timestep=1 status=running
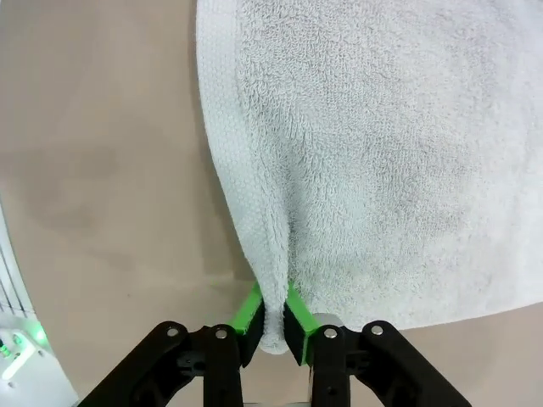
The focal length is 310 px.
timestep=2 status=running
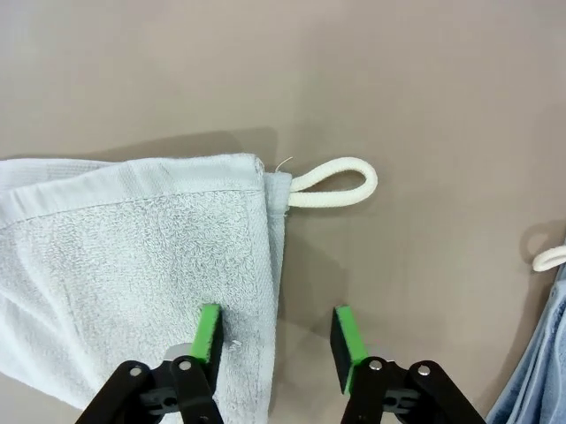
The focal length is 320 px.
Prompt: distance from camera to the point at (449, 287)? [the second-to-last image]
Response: 15.2 cm

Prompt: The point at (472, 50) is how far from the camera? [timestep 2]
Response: 10.7 cm

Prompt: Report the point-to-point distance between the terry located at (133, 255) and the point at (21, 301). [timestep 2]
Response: 10.5 cm

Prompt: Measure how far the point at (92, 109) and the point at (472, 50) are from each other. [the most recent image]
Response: 17.0 cm

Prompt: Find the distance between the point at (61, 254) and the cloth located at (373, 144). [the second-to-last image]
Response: 16.8 cm

